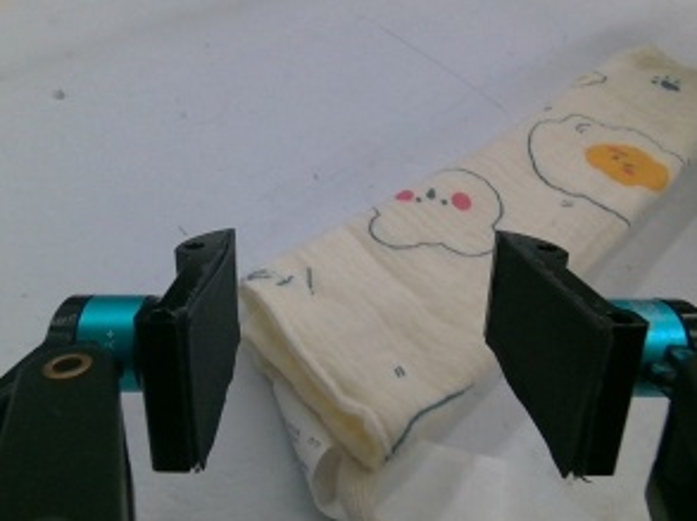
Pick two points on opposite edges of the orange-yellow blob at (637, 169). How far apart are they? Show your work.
Real size ~ 3.5 cm
Edges: (593, 147), (667, 184)
Apparent size = sqrt((667 - 593)**2 + (184 - 147)**2) = 83 px
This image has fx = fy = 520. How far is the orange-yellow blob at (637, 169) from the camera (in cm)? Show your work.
Distance = focal length * real size / apparent size = 520 * 3.5 / 83 = 21.9 cm
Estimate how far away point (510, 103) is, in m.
0.297
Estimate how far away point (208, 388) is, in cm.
8.0
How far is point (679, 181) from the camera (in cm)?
27.6
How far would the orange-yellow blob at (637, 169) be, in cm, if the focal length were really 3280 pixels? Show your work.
Distance = focal length * real size / apparent size = 3280 * 3.5 / 83 = 138.3 cm
